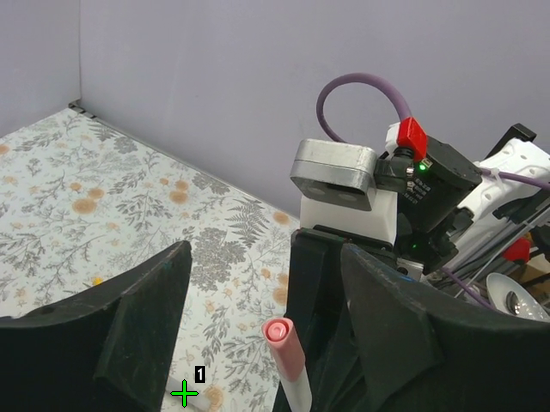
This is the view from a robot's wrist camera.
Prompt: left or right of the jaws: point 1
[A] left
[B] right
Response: A

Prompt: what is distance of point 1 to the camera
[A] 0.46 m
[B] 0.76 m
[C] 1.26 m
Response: A

